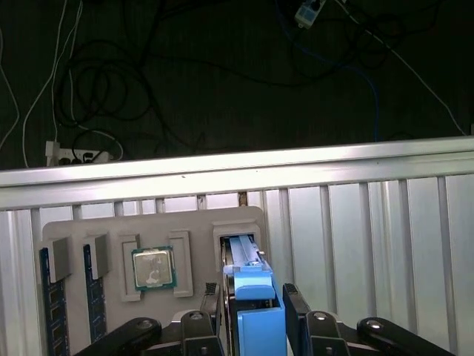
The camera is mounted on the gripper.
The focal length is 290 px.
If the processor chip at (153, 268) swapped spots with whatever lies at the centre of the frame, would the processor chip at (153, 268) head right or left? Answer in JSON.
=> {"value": "right"}
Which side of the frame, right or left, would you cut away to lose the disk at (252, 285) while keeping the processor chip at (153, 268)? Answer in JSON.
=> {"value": "right"}
